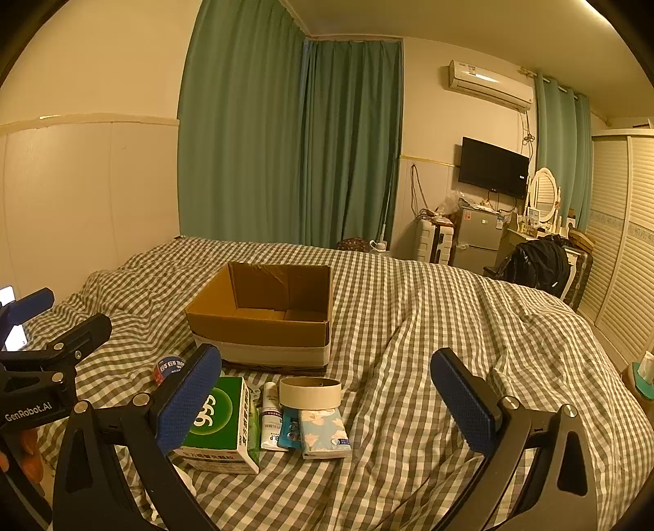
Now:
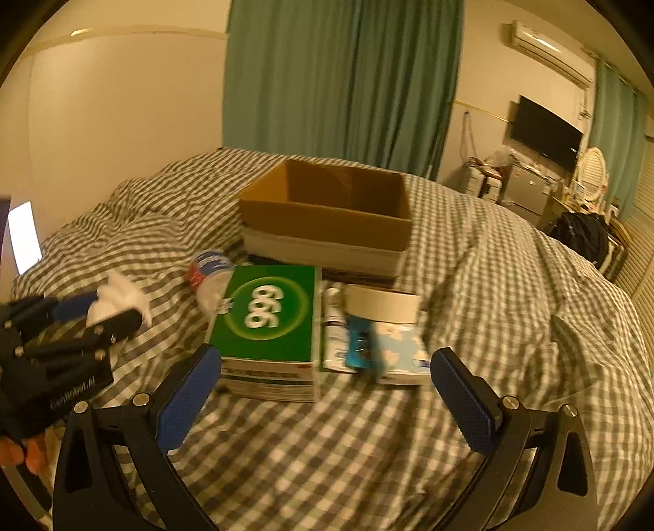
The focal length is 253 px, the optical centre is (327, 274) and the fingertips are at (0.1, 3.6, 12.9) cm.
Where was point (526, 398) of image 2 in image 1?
[450, 457]
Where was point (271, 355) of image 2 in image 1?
[209, 445]
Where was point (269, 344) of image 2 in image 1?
[207, 438]
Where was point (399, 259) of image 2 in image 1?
[325, 352]
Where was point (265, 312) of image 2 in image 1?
[204, 415]
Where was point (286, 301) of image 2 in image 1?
[218, 407]
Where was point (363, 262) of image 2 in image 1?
[295, 358]
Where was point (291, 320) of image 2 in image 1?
[222, 421]
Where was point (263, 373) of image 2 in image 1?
[208, 456]
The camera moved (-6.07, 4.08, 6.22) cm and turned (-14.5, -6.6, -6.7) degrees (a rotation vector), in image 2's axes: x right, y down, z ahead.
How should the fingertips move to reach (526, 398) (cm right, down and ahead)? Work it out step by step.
Same point in image 1: (450, 457)
Lens distortion: too large to triangulate
Depth ≈ 17.9 cm
Right of the camera ≈ 21.1 cm
Down from the camera ≈ 13.1 cm
From the fingertips = (right, down, depth) - fingertips = (21.1, 13.1, 17.9) - (0.1, 3.6, 12.9) = (21.0, 9.5, 5.0) cm
Between the fingers? no
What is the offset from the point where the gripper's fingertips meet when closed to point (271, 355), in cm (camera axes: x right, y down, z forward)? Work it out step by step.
Same point in image 1: (209, 445)
Lens distortion: too large to triangulate
Depth ≈ 14.5 cm
Right of the camera ≈ -3.4 cm
Down from the camera ≈ 4.9 cm
From the fingertips = (right, down, depth) - fingertips = (-3.4, 4.9, 14.5) - (0.1, 3.6, 12.9) = (-3.5, 1.3, 1.6) cm
Between the fingers? maybe
